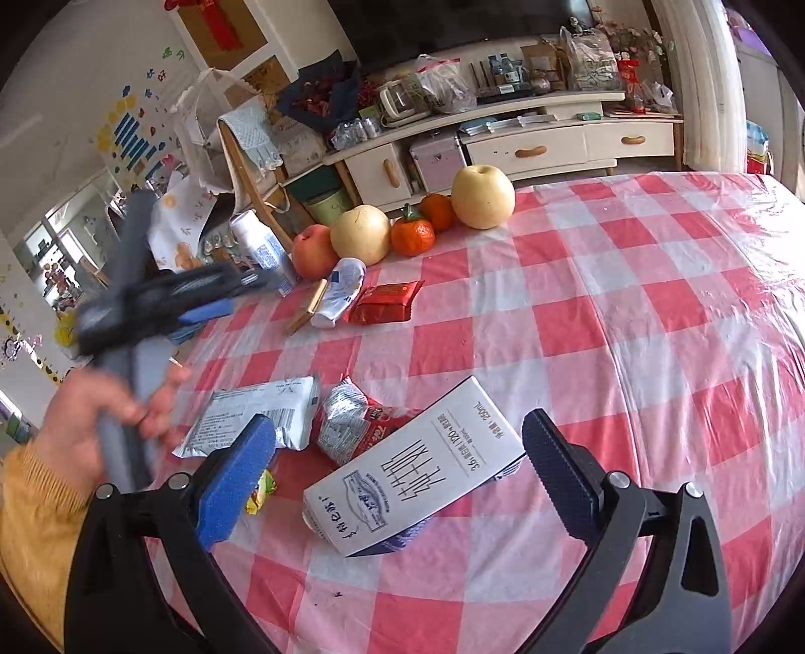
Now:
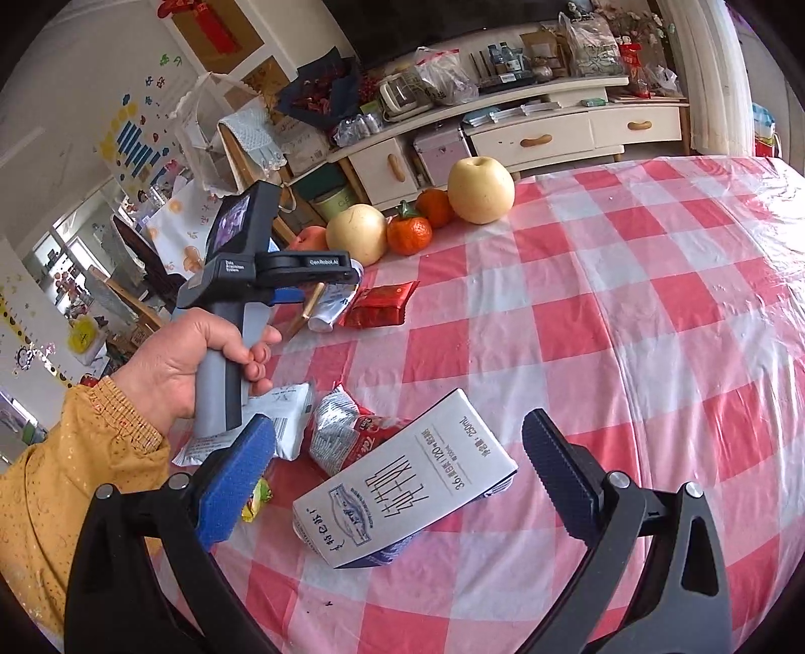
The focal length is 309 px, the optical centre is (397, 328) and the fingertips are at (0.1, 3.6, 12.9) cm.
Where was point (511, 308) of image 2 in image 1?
[513, 308]
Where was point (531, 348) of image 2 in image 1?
[532, 345]
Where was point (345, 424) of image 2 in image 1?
[355, 414]
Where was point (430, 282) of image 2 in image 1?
[434, 282]
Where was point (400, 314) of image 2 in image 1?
[406, 311]
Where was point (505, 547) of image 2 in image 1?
[514, 530]
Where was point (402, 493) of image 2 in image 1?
[419, 476]
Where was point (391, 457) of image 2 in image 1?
[407, 442]
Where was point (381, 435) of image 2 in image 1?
[392, 424]
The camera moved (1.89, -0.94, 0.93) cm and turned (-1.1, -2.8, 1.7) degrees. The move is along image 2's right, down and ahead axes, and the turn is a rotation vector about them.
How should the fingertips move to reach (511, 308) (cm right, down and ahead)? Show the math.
In image 1: (513, 308)
Lens distortion: small
With the camera's turn undone = (513, 308) rotated by (1.1, 2.8, -1.7) degrees = (530, 298)
Disparity in x = 530 - 511 = 19 px
Pixels from centre = 530 - 397 = 133 px
Depth = (focal length × move right - pixels from centre × move ahead) / disparity = (309 × 1.89 - 133 × 0.93) / 19 = (584.01 - 123.69) / 19 = 460.32 / 19 = 24.2 cm
Right of the camera ≈ 9.4 cm
Down from the camera ≈ -1.6 cm
Offset = (right, down, depth) - fingertips = (9.4, -1.6, 24.2) - (0.1, 3.6, 12.9) = (9.3, -5.2, 11.3) cm
Would closing now pinch that exact spot? no
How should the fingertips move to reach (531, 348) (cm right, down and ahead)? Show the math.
In image 1: (532, 345)
Lens distortion: small
With the camera's turn undone = (532, 345) rotated by (1.1, 2.8, -1.7) degrees = (551, 335)
Disparity in x = 551 - 531 = 20 px
Pixels from centre = 551 - 397 = 154 px
Depth = (focal length × move right - pixels from centre × move ahead) / disparity = (309 × 1.89 - 154 × 0.93) / 20 = (584.01 - 143.22) / 20 = 440.79 / 20 = 22.0 cm
Right of the camera ≈ 10.3 cm
Down from the camera ≈ 1.6 cm
Offset = (right, down, depth) - fingertips = (10.3, 1.6, 22.0) - (0.1, 3.6, 12.9) = (10.2, -2.0, 9.1) cm
Would closing now pinch that exact spot? no
